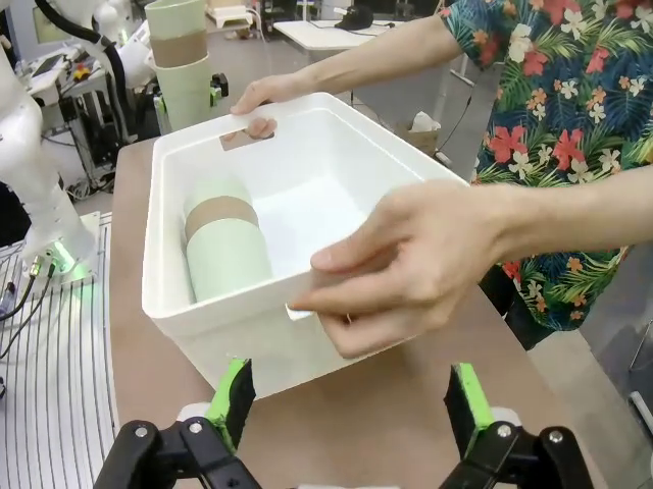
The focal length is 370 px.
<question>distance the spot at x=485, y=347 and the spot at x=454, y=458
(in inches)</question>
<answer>7</answer>
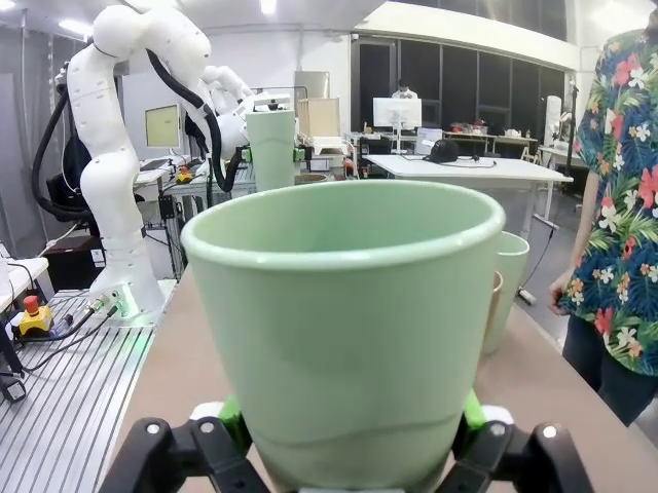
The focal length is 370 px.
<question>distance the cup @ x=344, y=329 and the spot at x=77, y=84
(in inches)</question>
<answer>33</answer>
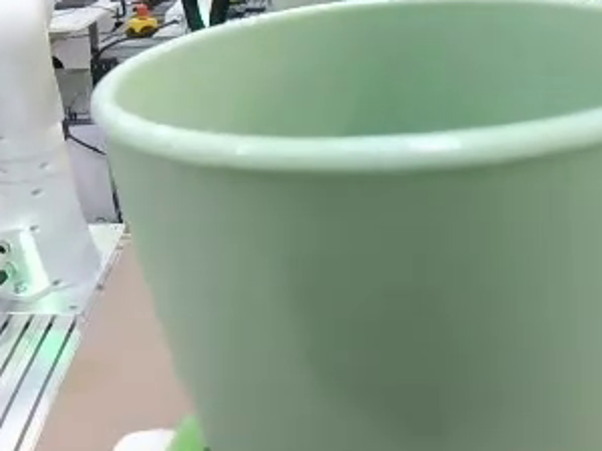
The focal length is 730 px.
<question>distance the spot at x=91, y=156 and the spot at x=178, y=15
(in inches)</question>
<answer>24</answer>
